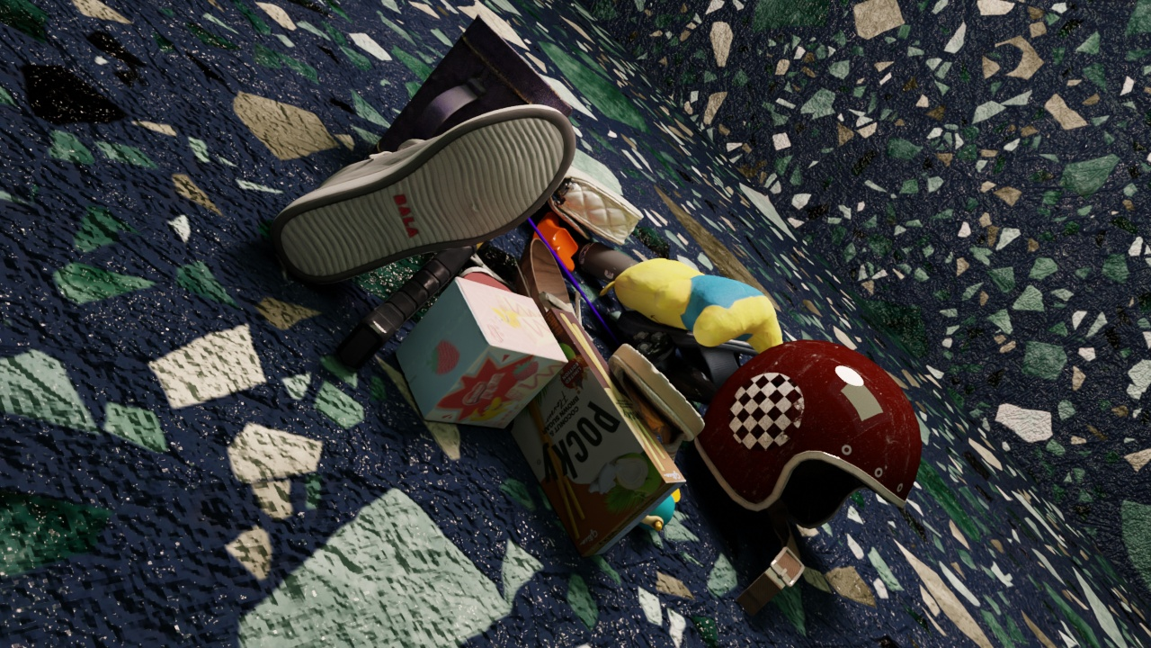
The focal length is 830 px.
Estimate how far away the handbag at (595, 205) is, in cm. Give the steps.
Edges: (558, 186), (631, 233)
True size across the view ≈ 12.4 cm
Size in pixels = √((631 − 558)² + (233 − 186)²) = 87 px
Depth = focal length × true size ÷ size in pixels = 830 × 12.4 ÷ 87 = 118.3 cm
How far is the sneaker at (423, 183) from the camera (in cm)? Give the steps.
Edges: (277, 252), (575, 142)
True size across the view ≈ 27.5 cm
Size in pixels = √((575 − 277)² + (252 − 142)²) = 318 px
Depth = focal length × true size ÷ size in pixels = 830 × 27.5 ÷ 318 = 71.8 cm
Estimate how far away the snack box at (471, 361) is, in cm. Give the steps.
Edges: (419, 411), (532, 299)
True size across the view ≈ 13.3 cm
Size in pixels = √((532 − 419)² + (411 − 299)²) = 159 px
Depth = focal length × true size ÷ size in pixels = 830 × 13.3 ÷ 159 = 69.4 cm
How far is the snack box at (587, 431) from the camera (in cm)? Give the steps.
Edges: (546, 312), (672, 495)
True size across the view ≈ 19.0 cm
Size in pixels = √((672 − 546)² + (495 − 312)²) = 222 px
Depth = focal length × true size ÷ size in pixels = 830 × 19.0 ÷ 222 = 71.0 cm
